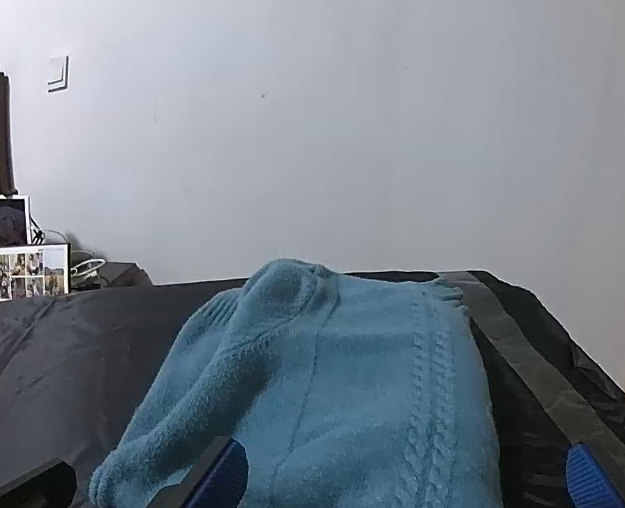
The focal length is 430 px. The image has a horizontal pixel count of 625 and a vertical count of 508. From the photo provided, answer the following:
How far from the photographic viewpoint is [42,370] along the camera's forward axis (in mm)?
367

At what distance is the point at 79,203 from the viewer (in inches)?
42.92

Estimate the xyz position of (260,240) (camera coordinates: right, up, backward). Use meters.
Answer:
(-0.123, 0.033, -1.016)

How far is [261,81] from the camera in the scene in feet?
2.942

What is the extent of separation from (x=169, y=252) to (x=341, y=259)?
17.68 inches

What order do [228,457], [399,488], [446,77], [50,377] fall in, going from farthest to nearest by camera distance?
[446,77] → [50,377] → [399,488] → [228,457]

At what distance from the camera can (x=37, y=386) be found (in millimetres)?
343

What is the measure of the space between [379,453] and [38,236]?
3.836 ft

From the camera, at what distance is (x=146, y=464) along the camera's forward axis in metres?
0.194

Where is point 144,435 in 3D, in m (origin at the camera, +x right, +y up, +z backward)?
(-0.098, -0.095, -0.214)

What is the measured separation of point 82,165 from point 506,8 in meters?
1.086

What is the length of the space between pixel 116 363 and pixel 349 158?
667 mm

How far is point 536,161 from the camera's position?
0.823m

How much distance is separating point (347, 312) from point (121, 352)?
236 millimetres

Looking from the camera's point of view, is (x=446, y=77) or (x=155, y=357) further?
(x=446, y=77)

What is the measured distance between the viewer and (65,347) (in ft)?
1.332

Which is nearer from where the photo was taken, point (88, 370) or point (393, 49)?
point (88, 370)

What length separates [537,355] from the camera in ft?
1.222

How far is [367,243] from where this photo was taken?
0.966 metres

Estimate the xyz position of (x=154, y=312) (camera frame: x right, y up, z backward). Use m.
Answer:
(-0.185, -0.060, -0.476)

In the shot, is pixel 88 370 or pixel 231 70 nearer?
pixel 88 370

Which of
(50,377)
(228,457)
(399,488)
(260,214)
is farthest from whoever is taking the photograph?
(260,214)

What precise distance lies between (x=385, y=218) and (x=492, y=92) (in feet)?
1.184
